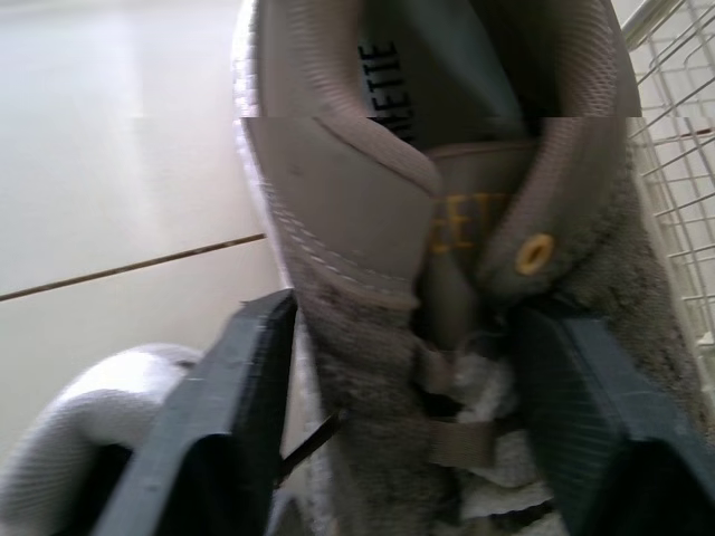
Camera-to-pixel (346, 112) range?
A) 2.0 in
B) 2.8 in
B)
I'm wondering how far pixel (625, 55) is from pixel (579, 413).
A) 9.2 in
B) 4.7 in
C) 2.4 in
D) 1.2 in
C)
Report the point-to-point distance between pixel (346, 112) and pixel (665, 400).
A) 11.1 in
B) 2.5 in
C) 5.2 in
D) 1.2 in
B)
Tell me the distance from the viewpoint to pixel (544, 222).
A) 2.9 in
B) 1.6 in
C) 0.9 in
A)
